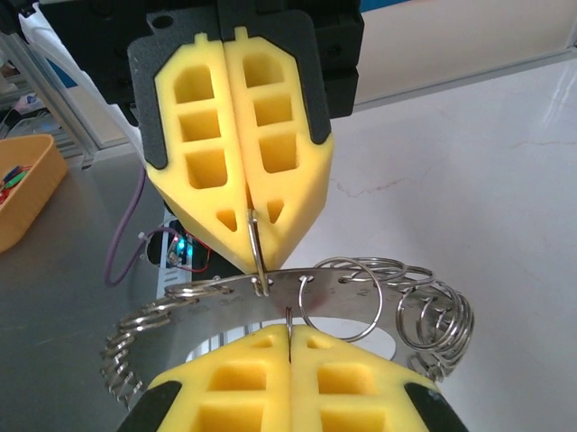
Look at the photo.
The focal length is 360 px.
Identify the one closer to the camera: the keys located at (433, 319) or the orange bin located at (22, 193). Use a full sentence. Comparing the keys located at (433, 319) and the orange bin located at (22, 193), the smaller distance from the camera belongs to the keys.
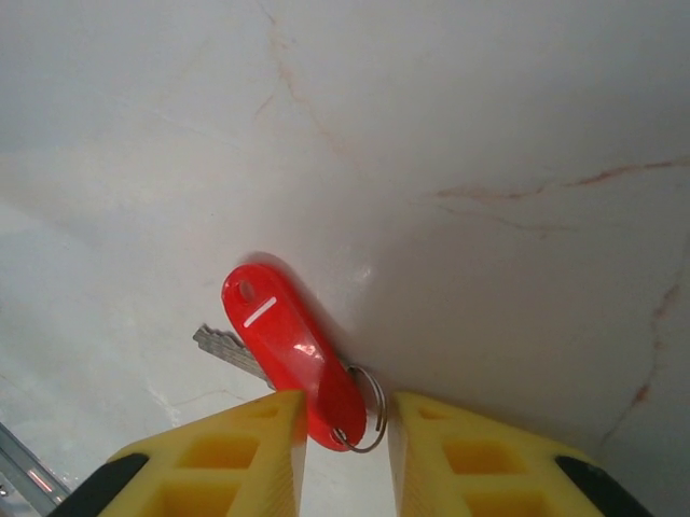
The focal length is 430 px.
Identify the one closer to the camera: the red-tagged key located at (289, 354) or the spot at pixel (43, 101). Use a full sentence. Comparing the red-tagged key located at (289, 354) and the spot at pixel (43, 101), the smaller distance from the camera belongs to the red-tagged key located at (289, 354).
